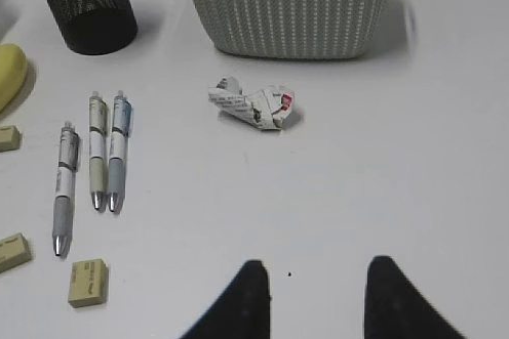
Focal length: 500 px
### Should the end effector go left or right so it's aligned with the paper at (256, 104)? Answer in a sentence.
In the photo, the paper is found to the left of the gripper.

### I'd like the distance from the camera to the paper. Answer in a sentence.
In camera coordinates, the paper has a depth of 44.1 centimetres.

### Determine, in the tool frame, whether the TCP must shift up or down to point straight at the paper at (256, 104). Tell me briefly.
It's down.

